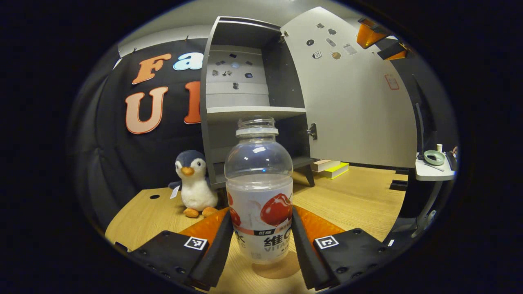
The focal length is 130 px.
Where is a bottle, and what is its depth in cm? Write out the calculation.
Location: (258, 161)
Opposite edges: (226, 190), (292, 190)
Apparent size = 292 − 226 = 66 px
Physical size ≈ 5.6 cm
Distance from the camera = focal length × physical size ÷ apparent size = 130 × 5.6 ÷ 66 = 11.0 cm
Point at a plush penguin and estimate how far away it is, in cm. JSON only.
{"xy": [198, 197], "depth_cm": 34.7}
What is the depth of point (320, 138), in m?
0.401
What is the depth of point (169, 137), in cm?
61.0
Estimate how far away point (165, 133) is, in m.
0.597
